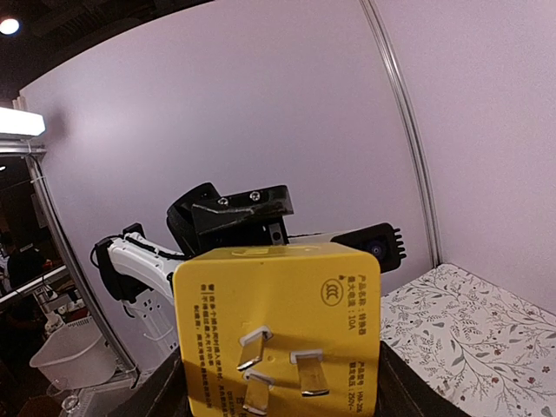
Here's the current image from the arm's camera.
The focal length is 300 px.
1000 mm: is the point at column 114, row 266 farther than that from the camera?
no
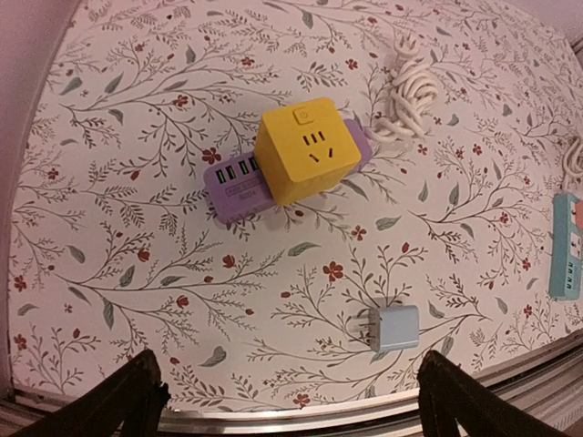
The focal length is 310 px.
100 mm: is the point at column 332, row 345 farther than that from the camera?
yes
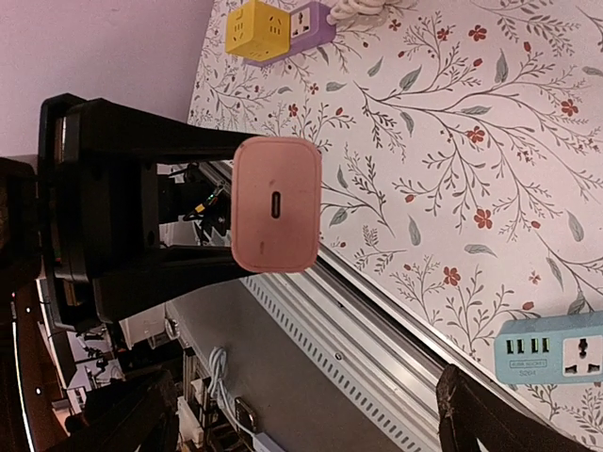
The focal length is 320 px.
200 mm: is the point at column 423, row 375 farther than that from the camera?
yes
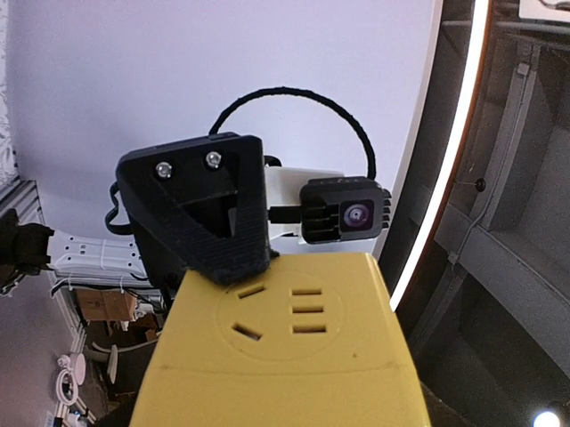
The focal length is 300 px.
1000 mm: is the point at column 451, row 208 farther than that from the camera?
yes
